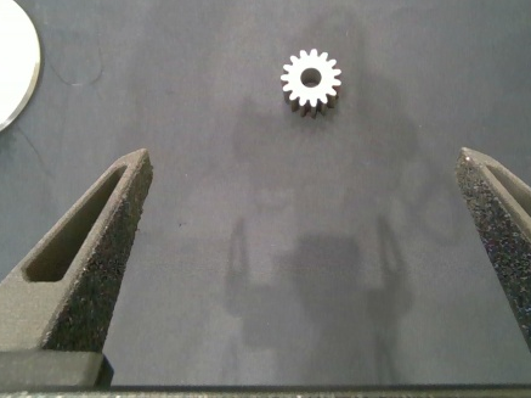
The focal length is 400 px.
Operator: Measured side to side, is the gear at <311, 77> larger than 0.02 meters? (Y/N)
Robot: Y
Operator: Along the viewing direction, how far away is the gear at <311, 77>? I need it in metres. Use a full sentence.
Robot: The camera's distance to the gear at <311, 77> comes out to 0.285 meters.
